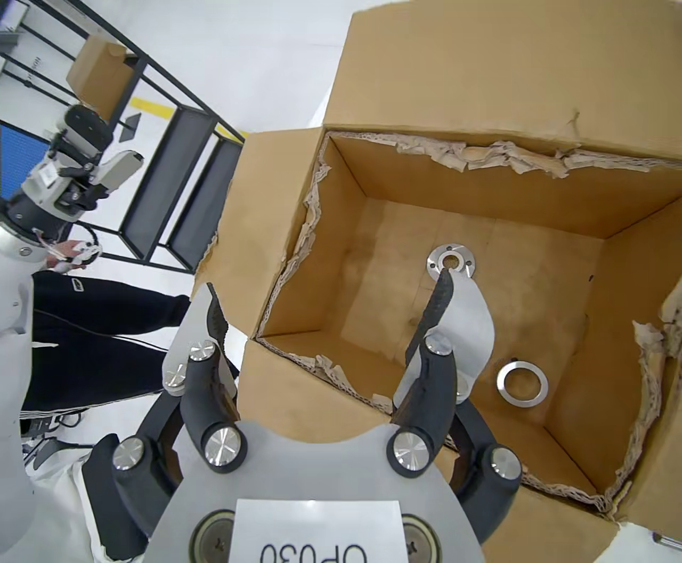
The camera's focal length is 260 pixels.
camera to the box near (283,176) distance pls Around 30.1 cm.
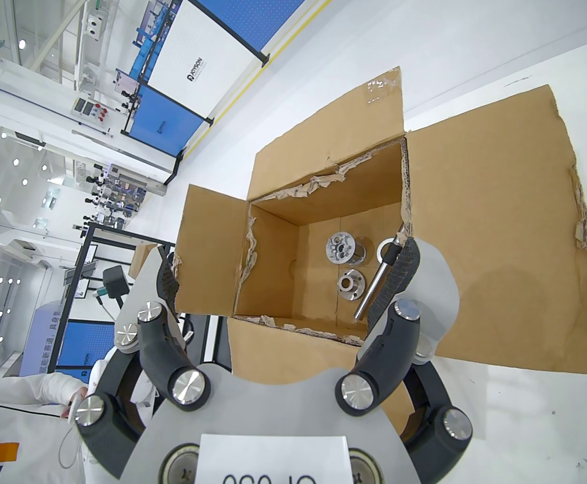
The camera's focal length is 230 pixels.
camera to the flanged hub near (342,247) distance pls Around 40.5 cm.
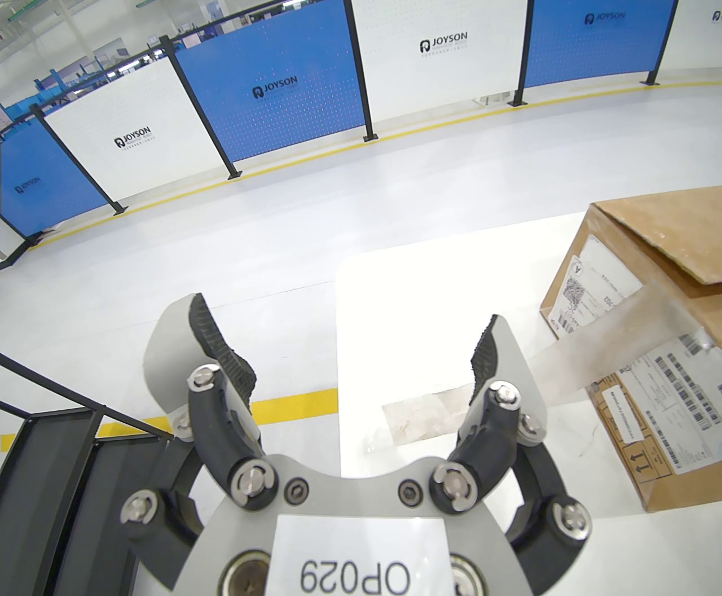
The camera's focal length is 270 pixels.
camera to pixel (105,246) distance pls Around 236.3 cm.
